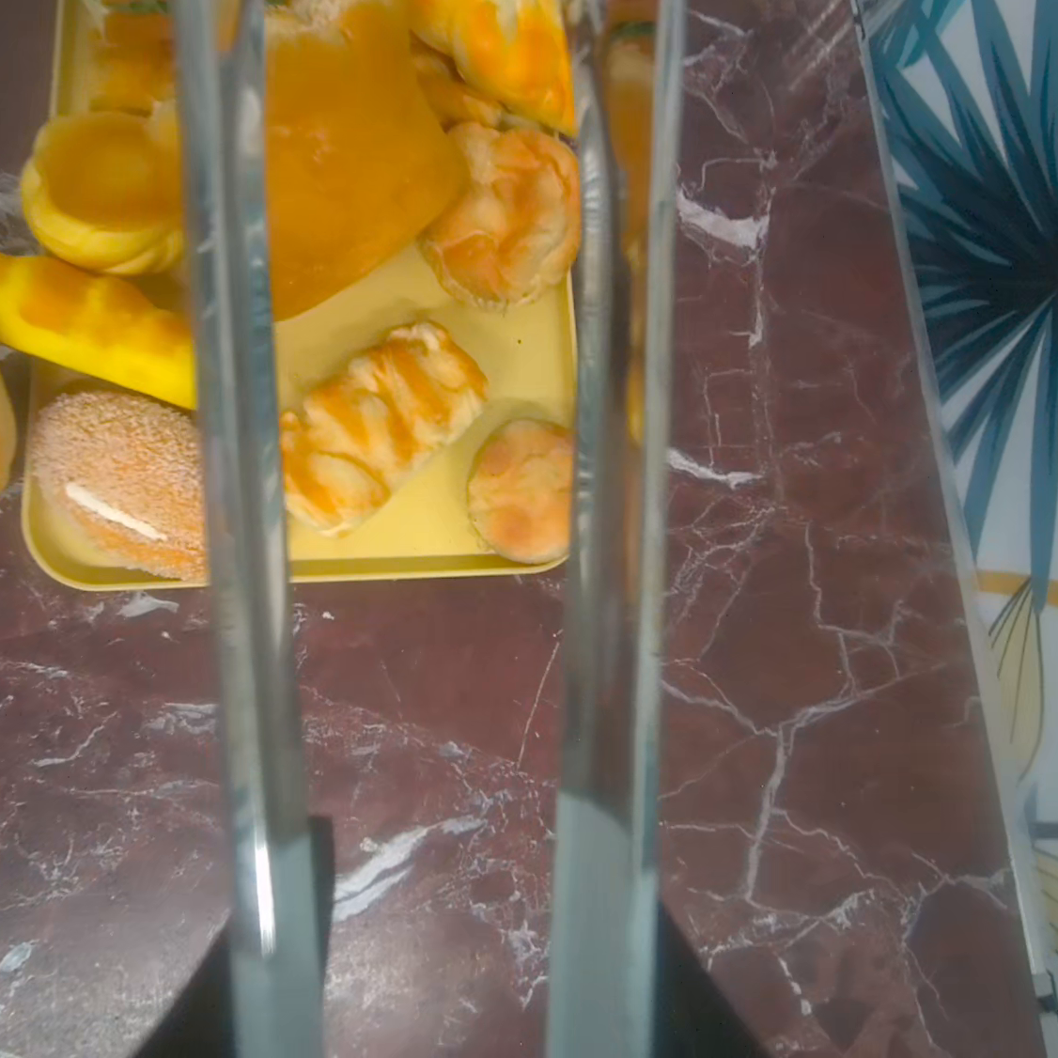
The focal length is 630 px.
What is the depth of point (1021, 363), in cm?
40.8
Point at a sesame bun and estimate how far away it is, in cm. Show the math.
Position in the image: (112, 444)
Edges: (112, 392), (120, 561)
Apparent span = sqrt((120 - 112)^2 + (561 - 392)^2) = 169 px
Physical span ≈ 6.6 cm
Depth = focal length * physical span / apparent span = 630 * 6.6 / 169 = 24.6 cm
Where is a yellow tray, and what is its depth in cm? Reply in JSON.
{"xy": [418, 538], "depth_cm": 32.4}
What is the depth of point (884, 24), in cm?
50.0
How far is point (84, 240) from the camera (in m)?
0.262
